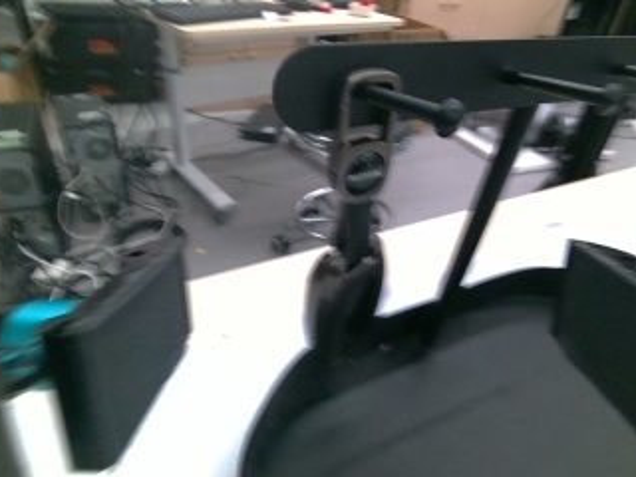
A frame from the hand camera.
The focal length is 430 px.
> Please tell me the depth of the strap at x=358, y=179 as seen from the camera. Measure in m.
0.14 m
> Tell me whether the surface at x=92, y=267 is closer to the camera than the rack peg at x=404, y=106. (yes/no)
No
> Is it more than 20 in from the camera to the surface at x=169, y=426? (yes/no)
No
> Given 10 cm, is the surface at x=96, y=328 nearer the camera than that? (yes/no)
Yes
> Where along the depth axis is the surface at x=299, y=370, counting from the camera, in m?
0.23 m
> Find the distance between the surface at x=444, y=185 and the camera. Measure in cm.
186 cm
